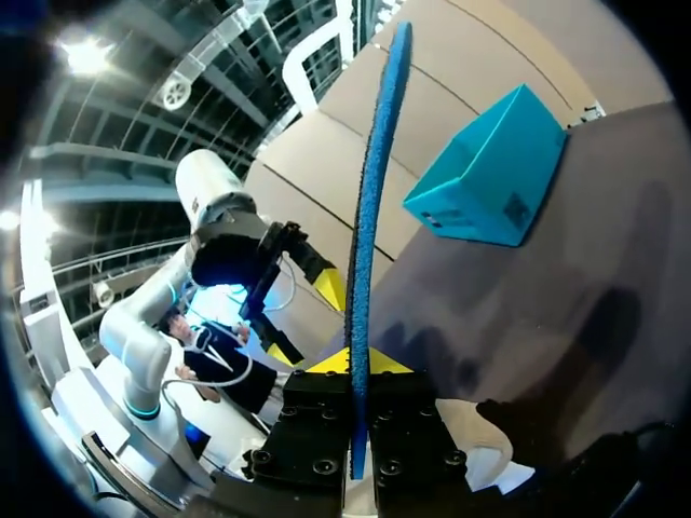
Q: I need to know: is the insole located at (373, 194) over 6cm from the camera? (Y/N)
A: Y.
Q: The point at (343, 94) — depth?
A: 150.9cm.
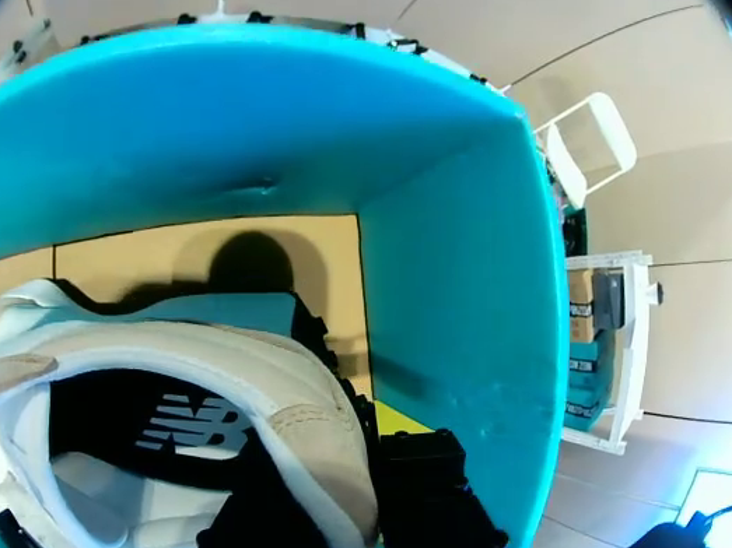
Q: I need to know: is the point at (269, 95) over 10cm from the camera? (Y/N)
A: N.
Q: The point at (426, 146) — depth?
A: 10.4cm.
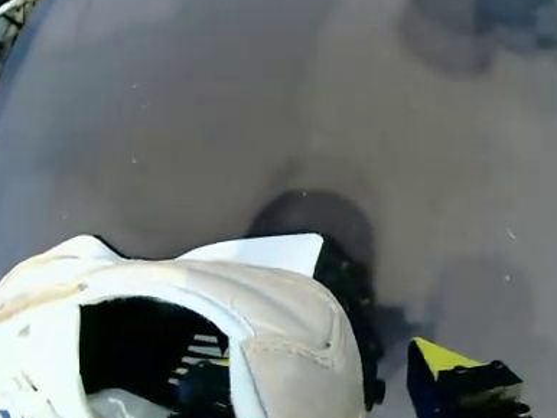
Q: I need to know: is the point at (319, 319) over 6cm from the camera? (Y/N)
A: Y.
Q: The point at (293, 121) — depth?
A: 16.6cm.
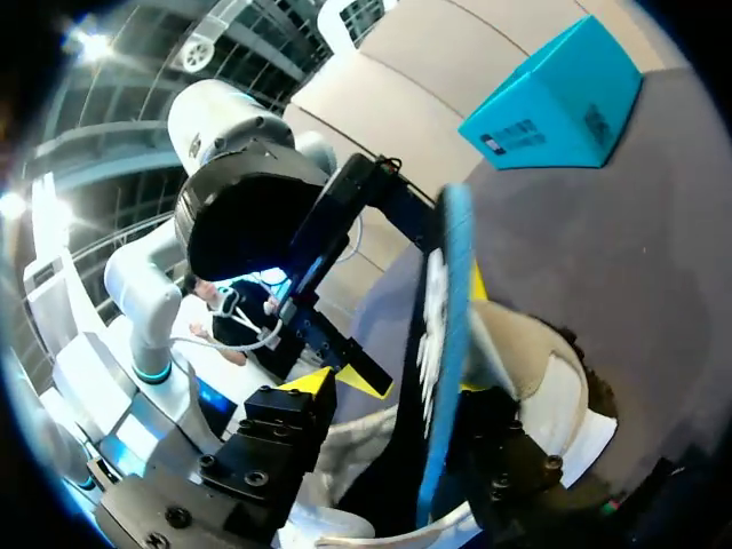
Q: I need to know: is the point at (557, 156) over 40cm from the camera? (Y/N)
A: N.
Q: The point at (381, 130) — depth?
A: 133.8cm.
